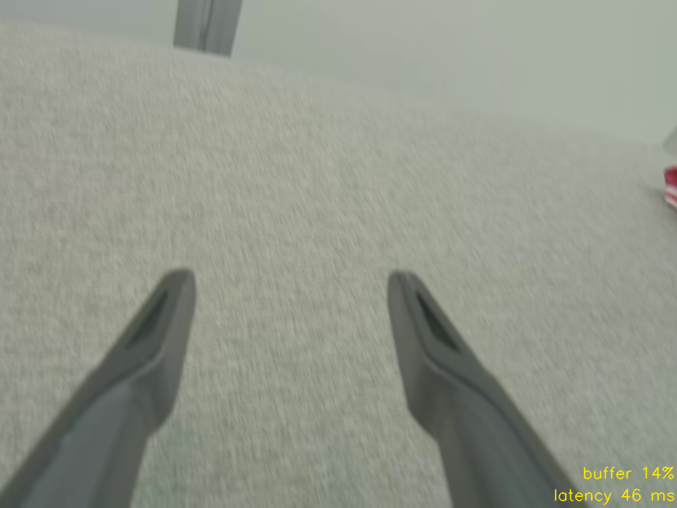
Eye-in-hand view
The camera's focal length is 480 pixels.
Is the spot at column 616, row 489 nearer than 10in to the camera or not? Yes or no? Yes.
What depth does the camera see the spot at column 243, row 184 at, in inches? Approx. 8.5in.
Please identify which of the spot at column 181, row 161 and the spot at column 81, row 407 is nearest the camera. The spot at column 81, row 407.
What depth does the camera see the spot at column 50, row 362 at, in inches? Approx. 5.0in.
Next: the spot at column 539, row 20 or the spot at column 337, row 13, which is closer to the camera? The spot at column 337, row 13.
